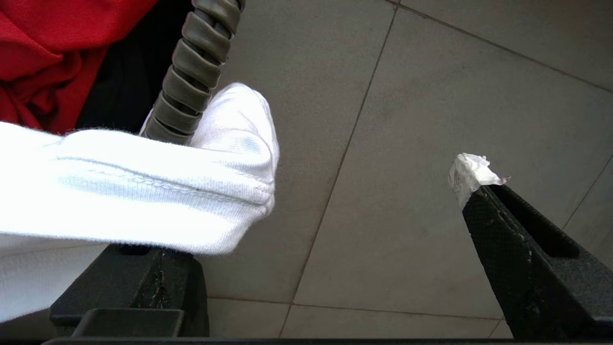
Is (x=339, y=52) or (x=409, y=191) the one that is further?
(x=409, y=191)

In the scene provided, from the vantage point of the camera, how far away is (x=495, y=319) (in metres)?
0.83

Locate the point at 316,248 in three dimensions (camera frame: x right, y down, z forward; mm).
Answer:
(16, 153, 633)

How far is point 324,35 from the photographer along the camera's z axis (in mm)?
472

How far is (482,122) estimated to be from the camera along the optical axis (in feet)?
1.91

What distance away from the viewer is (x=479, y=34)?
513mm

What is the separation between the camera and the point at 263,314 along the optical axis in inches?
26.75

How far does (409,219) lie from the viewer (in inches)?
25.34

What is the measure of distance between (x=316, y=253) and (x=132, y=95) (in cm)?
52.3

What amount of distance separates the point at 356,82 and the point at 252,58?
0.17m

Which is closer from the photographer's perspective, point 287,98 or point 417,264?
point 287,98

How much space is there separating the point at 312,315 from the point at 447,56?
59.4cm

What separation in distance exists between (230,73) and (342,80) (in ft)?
0.58

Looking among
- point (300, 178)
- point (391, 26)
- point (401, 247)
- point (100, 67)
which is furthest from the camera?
point (401, 247)

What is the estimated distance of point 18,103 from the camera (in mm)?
140

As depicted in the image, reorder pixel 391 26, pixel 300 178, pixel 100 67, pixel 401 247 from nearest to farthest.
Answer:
pixel 100 67, pixel 391 26, pixel 300 178, pixel 401 247

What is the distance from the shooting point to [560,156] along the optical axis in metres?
0.65

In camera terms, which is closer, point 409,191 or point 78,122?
point 78,122

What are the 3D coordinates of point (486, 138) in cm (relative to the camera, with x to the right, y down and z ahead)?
(34.4, -6.7, 59.8)

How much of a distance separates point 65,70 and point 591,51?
0.78 metres

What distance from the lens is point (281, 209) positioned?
585 mm

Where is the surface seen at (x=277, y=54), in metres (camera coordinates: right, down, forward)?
(-0.048, -0.180, 0.472)

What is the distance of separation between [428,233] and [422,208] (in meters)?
0.07
